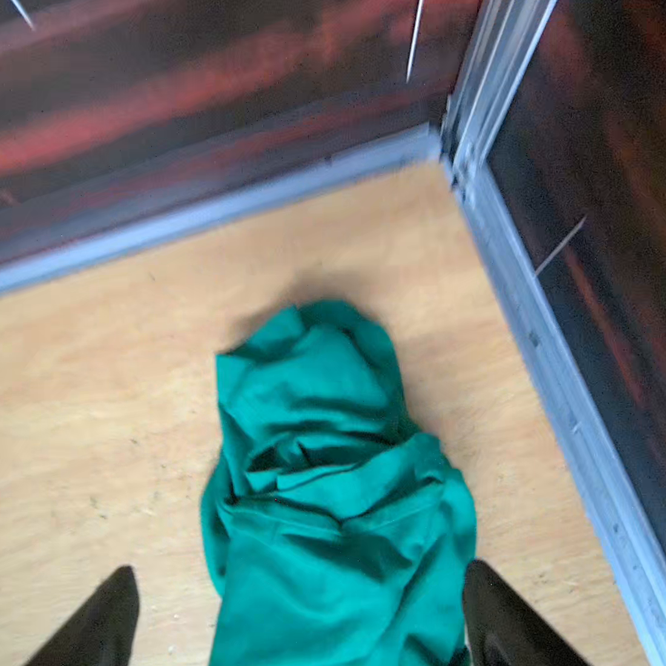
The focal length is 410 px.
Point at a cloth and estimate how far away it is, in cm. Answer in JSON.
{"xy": [332, 509], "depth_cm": 21.9}
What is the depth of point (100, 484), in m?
0.298
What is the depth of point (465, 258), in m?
0.322
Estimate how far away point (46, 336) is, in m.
0.340
